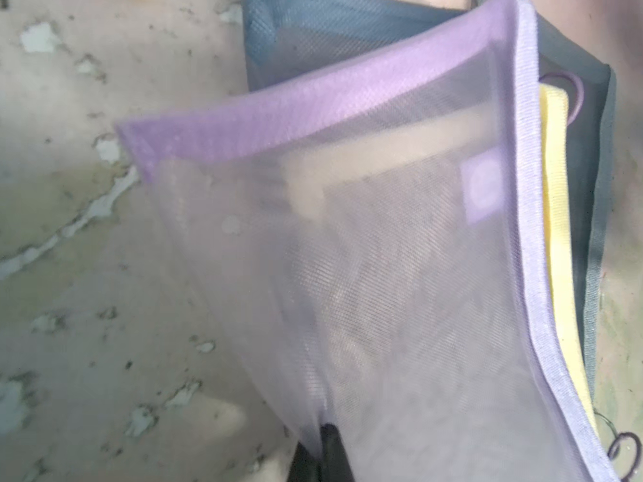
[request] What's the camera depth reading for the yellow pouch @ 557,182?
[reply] The camera is 13 cm from the yellow pouch @ 557,182.
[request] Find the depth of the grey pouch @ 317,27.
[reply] About 10 cm.
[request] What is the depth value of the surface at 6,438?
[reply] I'd estimate 7 cm.
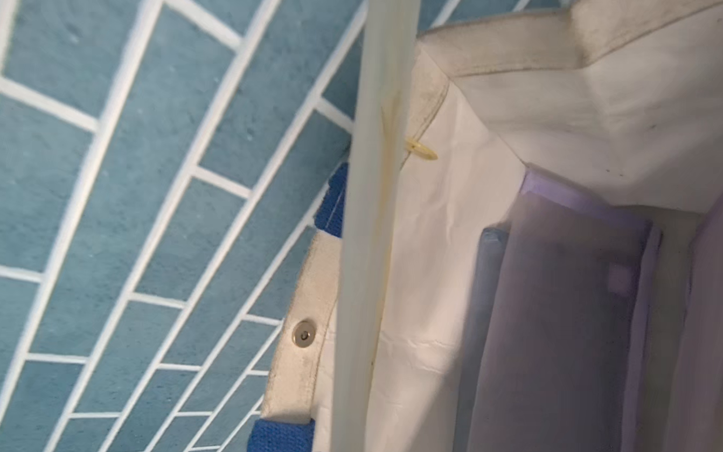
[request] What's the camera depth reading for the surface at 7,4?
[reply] The camera is 12 cm from the surface at 7,4.
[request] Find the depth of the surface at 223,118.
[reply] About 18 cm.
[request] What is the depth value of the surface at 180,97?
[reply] I'd estimate 16 cm.
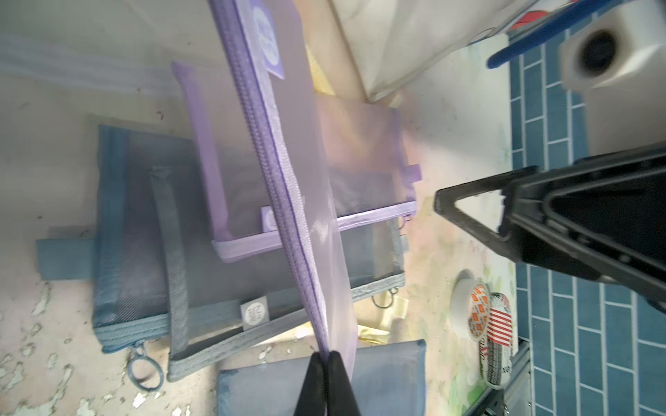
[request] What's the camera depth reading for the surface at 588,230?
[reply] The camera is 12 cm from the surface at 588,230.
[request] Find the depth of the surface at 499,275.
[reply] About 51 cm.
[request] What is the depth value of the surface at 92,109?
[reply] I'd estimate 14 cm.
